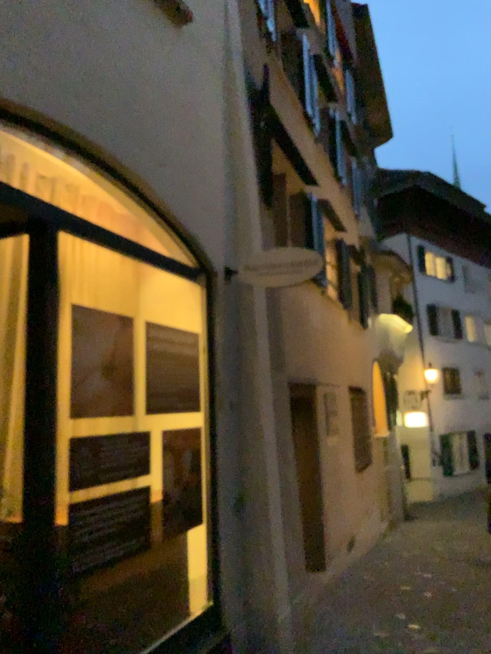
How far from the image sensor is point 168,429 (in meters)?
3.15

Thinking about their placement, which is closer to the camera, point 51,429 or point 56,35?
point 51,429

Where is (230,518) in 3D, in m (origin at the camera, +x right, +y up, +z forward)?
(-0.10, -1.36, 3.75)

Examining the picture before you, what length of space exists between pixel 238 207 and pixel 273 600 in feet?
9.43

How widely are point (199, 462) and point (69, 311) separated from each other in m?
1.47

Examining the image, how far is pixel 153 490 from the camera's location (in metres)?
2.91

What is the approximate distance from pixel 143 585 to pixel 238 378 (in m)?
1.52

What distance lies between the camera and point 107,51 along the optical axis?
284 centimetres

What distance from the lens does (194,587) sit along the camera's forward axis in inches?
133

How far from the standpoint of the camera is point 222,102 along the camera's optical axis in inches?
168

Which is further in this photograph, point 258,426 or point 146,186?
point 258,426

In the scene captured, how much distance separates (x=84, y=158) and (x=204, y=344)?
1.49m

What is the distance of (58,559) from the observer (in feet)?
7.38

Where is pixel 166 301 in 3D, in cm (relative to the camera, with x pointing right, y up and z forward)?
(-56, 13, 395)

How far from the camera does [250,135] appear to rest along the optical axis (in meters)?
4.61

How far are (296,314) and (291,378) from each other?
0.58m

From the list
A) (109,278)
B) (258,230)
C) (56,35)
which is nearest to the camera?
(56,35)

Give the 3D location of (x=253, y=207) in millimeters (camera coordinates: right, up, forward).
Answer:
(69, 890, 4332)

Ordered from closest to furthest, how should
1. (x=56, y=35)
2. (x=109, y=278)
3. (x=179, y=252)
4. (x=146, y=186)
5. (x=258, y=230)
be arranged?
(x=56, y=35) < (x=146, y=186) < (x=179, y=252) < (x=109, y=278) < (x=258, y=230)

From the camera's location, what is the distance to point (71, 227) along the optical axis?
2541 millimetres

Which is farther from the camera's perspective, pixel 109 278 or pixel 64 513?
pixel 109 278

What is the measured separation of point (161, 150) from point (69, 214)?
95 cm

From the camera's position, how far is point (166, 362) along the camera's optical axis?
3.26 metres
